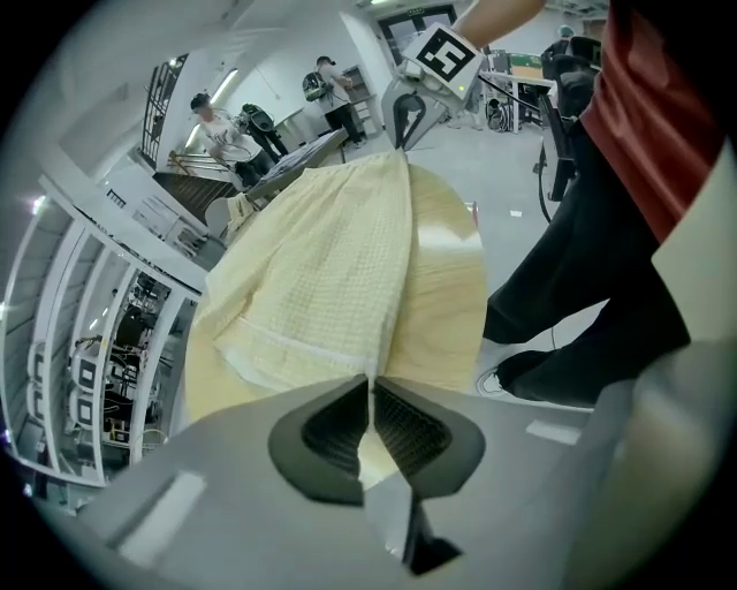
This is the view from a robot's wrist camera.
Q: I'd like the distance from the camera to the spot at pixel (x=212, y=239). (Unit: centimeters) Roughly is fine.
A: 123 centimeters.
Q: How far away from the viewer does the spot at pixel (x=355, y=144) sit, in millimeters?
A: 2584 millimeters or so.
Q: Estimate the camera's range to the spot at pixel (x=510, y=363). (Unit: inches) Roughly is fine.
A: I'd estimate 23 inches.
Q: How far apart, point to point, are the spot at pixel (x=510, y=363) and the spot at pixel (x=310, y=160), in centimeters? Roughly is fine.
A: Around 141 centimeters, point to point.
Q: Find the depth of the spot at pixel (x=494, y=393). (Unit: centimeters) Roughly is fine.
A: Depth: 58 centimeters.
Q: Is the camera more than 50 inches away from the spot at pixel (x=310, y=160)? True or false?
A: False
